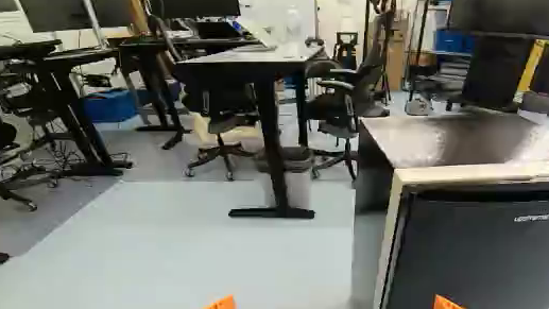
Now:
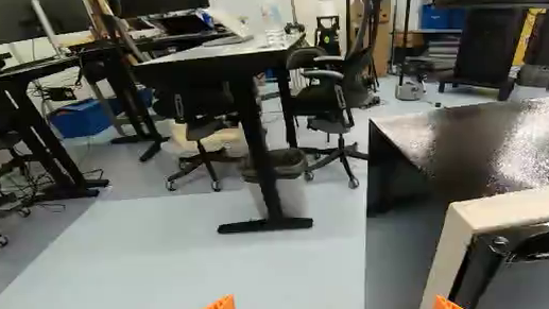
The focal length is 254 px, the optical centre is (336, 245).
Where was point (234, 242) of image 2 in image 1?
[242, 226]
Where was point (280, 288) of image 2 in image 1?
[279, 266]
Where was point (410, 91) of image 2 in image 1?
[418, 107]
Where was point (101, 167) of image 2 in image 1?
[126, 150]
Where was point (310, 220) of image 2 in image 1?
[312, 212]
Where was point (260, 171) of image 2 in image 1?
[272, 165]
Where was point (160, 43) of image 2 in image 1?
[194, 44]
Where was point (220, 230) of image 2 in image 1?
[231, 214]
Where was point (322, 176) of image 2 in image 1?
[327, 176]
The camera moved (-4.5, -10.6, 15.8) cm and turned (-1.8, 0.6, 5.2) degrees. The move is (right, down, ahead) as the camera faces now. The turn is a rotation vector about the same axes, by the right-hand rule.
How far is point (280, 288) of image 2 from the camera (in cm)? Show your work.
In image 1: (279, 266)
Lens distortion: small
Without the rotation = (279, 266) rotated by (1.8, -0.6, -5.2) degrees = (278, 263)
Shift in y = 263 − 288 = -25 px
Pixels from centre = 263 − 245 = 18 px
Depth = (focal length × move down − pixels from centre × move ahead) ÷ shift = (254 × (-10.6) − 18 × 15.8) ÷ (-25) = (-2692.4 − 284.4) ÷ (-25) = -2976.8 ÷ (-25) = 119.1 cm
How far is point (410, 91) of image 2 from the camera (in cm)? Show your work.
In image 1: (418, 107)
Lens distortion: small
Without the rotation = (418, 107) rotated by (1.8, -0.6, -5.2) degrees = (403, 90)
Shift in x = 403 − 410 = -7 px, too small to triangulate
Depth ≈ 341.9 cm
